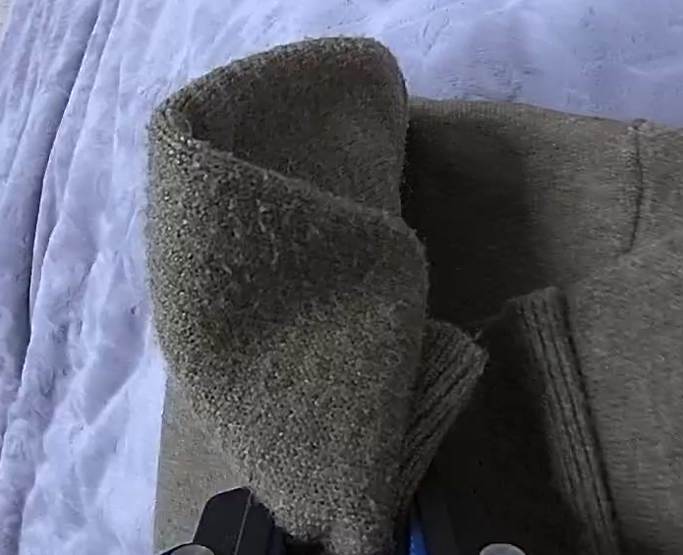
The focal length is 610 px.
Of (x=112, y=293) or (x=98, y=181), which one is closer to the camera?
(x=112, y=293)

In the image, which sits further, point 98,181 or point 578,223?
point 98,181

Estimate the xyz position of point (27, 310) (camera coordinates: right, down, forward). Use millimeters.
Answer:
(-398, 40, 696)

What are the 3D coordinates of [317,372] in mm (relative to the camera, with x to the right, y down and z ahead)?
(-4, 15, 94)

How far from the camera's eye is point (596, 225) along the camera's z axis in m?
0.132

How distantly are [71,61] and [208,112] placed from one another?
30.05 inches

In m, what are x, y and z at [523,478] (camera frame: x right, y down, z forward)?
(0.041, 0.045, 0.127)

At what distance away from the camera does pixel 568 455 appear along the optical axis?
0.119 m

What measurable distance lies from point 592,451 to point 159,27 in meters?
0.520

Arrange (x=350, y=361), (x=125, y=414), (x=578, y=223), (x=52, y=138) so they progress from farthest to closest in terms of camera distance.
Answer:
(x=52, y=138)
(x=125, y=414)
(x=578, y=223)
(x=350, y=361)

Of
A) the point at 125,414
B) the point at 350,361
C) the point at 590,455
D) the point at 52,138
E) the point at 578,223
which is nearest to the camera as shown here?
the point at 350,361

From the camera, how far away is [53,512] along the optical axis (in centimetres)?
48.8

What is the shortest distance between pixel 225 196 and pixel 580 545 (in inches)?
3.93

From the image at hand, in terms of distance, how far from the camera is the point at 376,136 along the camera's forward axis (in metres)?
0.130

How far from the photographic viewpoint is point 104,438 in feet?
1.374

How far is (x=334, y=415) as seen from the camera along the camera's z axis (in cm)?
9.3

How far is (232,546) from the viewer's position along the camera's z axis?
0.279 feet

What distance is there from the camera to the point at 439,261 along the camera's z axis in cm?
15.3

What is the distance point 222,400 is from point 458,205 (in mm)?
86

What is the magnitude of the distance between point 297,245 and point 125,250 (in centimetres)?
37.4

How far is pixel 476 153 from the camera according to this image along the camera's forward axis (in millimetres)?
153

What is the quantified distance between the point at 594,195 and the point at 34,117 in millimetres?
781

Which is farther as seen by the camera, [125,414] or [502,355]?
[125,414]
